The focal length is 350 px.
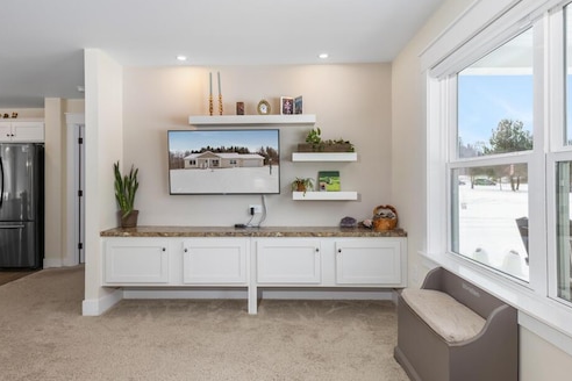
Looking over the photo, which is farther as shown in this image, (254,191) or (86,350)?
(254,191)

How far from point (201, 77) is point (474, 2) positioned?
2515mm

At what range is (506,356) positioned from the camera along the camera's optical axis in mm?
1630

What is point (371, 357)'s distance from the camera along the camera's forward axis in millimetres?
2393

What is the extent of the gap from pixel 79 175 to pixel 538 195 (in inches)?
211

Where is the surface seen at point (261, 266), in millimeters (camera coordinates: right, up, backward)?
(-235, -695, -3152)

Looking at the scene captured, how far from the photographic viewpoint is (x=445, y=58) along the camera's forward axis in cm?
246

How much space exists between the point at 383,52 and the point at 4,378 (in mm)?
3826

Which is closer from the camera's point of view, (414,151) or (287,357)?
(287,357)

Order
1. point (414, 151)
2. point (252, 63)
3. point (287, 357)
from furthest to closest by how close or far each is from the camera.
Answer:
1. point (252, 63)
2. point (414, 151)
3. point (287, 357)

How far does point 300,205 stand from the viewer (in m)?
3.62

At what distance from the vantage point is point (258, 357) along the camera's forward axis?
2.35 metres

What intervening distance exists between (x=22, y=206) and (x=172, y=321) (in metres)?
3.26

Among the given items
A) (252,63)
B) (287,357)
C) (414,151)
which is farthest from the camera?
(252,63)

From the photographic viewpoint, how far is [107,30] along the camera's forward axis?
108 inches

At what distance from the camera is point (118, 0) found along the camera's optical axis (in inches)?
90.1

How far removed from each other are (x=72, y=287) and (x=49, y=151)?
2.17 meters

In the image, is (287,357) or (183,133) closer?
(287,357)

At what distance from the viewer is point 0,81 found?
158 inches

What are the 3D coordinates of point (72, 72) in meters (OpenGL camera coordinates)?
(-2.38, 1.31, -3.74)

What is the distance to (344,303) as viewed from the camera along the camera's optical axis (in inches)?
136

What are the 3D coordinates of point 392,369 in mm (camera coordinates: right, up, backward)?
(665, -1134, -2221)

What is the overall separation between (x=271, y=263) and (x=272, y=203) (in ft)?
2.26
